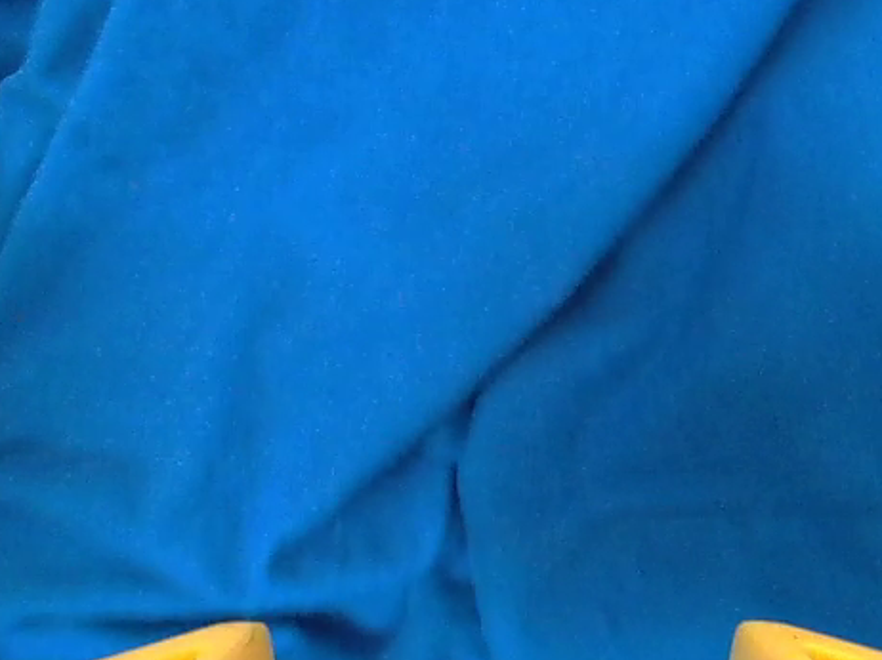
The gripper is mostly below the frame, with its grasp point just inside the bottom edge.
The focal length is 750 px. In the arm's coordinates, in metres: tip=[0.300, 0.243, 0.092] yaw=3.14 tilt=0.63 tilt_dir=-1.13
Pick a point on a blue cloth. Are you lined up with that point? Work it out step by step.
Blue cloth: pixel (501, 311)
Going straight down, the gripper lands at: (581, 587)
Error right in the picture ≈ -0.014 m
Error up in the picture ≈ 0.054 m
Picture right, in the arm's axes = (cos(yaw), sin(yaw)) = (cos(3.14), sin(3.14)) = (-1.000, 0.002)
Picture up, in the arm's axes = (-sin(yaw), cos(yaw)) = (-0.002, -1.000)
Move = error right × picture right + error up × picture up = -0.014 × (-1.000, 0.002) + 0.054 × (-0.002, -1.000) = (0.014, -0.054) m
Goal = tip + move = (0.300, 0.243) + (0.014, -0.054) = (0.314, 0.189) m
Distance to move = √(0.014² + (-0.054)²) = 0.056 m
Lined up (within 0.02 m)? 0.056 ≥ 0.02, so no
